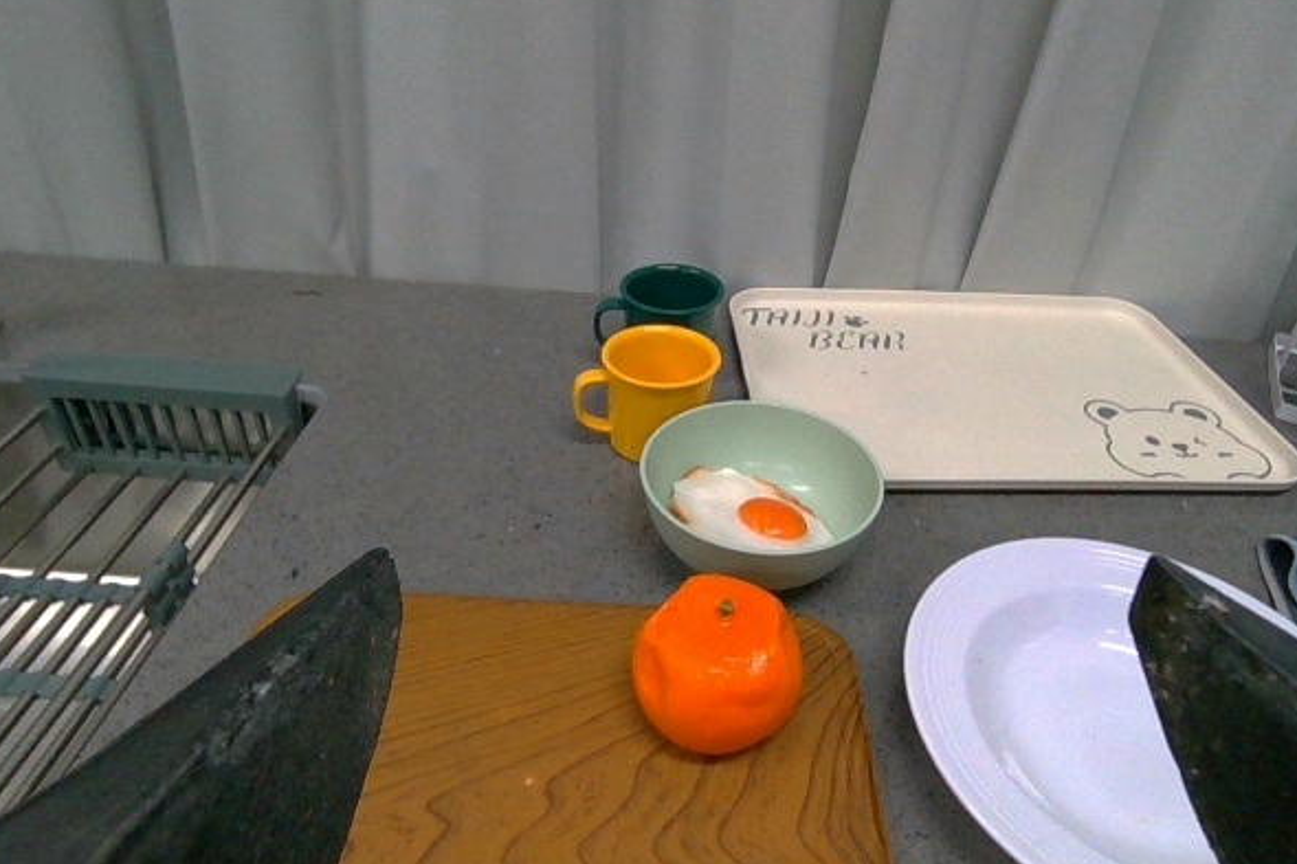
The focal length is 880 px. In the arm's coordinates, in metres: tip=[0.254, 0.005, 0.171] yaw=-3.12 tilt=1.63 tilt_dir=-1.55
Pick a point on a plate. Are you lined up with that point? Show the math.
Plate: at (1056, 720)
Spot straight below the gripper: below the picture
Offset right in the picture: about 0.178 m
Offset up in the picture: about 0.223 m
Picture right, in the arm's axes = (cos(yaw), sin(yaw)) = (cos(-3.12), sin(-3.12)) = (-1.000, -0.022)
Picture up, in the arm's axes = (-sin(yaw), cos(yaw)) = (0.022, -1.000)
Move = offset right * picture right + offset up * picture up = 0.178 * (-1.000, -0.022) + 0.223 * (0.022, -1.000) = (-0.173, -0.227) m
Goal = tip + move = (0.254, 0.005) + (-0.173, -0.227) = (0.081, -0.222) m
Distance to move = sqrt((-0.173)^2 + (-0.227)^2) = 0.285 m
Lined up (within 0.02 m)? 0.285 >= 0.02, so no
